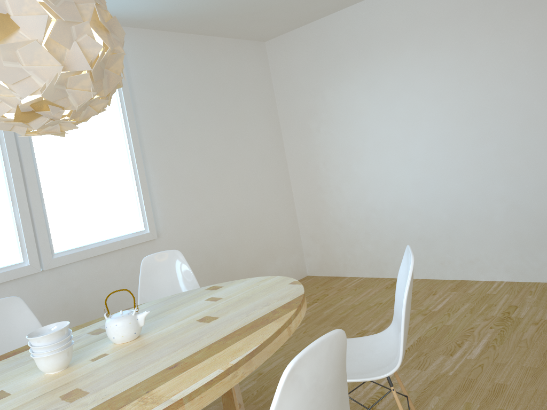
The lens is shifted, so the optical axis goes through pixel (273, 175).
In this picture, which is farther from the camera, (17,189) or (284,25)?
(284,25)

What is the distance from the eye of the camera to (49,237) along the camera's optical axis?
10.9ft

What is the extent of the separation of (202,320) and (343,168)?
3.10 meters

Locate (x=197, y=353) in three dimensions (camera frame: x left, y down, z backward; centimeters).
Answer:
(27, 63, -167)

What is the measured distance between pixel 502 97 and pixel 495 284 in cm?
155

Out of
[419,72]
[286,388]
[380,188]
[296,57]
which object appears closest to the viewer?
[286,388]

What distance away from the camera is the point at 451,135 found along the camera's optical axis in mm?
4127

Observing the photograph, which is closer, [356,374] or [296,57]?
[356,374]

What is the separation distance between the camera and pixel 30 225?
3.21 meters

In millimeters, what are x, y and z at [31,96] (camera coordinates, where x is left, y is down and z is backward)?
(779, -252, -1523)

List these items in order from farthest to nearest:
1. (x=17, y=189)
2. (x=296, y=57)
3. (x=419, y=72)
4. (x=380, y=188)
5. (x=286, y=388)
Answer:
1. (x=296, y=57)
2. (x=380, y=188)
3. (x=419, y=72)
4. (x=17, y=189)
5. (x=286, y=388)

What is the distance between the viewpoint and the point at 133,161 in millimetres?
3871

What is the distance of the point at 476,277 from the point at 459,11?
7.50 feet

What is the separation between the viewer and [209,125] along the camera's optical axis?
4.57 metres

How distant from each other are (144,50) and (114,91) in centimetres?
246

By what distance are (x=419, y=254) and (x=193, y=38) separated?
2.99 m

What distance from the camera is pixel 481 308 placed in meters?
3.50

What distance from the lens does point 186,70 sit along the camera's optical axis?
14.6 feet

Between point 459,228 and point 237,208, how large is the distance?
207cm

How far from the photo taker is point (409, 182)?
14.6 feet

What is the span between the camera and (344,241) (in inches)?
197

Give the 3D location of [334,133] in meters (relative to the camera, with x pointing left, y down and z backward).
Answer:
(-0.63, -0.43, -4.91)

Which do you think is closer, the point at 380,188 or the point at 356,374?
the point at 356,374
